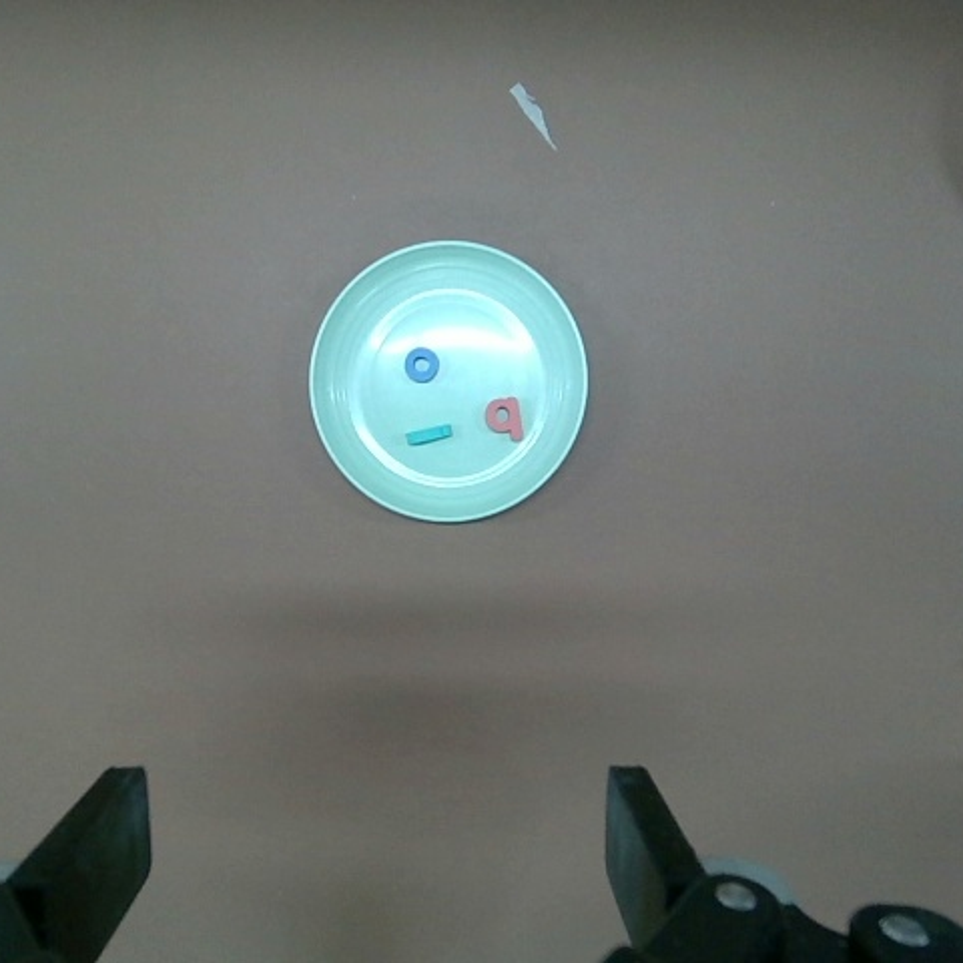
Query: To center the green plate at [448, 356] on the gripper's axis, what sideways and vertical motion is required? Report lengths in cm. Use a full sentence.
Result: Getting the TCP in line with the green plate at [448, 356] takes 2.3 centimetres right and 12.5 centimetres up.
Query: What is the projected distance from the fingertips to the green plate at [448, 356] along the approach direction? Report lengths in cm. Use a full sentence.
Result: In the pointing direction, the distance still to close between the jaws and the green plate at [448, 356] is 41.8 centimetres.
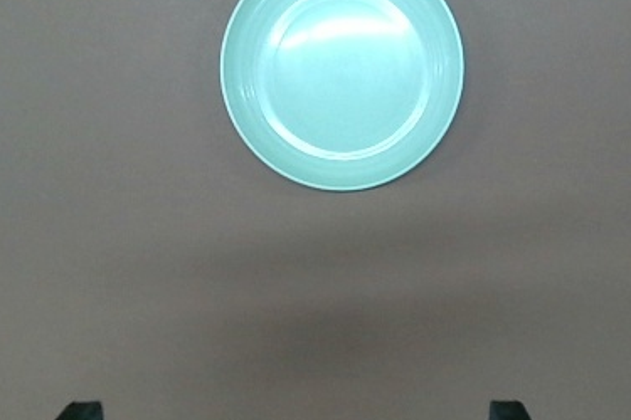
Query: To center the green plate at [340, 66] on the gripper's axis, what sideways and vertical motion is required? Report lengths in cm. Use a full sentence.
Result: Getting the TCP in line with the green plate at [340, 66] takes 1.0 centimetres right and 11.6 centimetres up.
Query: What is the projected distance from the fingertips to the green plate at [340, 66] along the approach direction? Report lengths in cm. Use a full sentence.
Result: In the pointing direction, the distance still to close between the jaws and the green plate at [340, 66] is 39.4 centimetres.
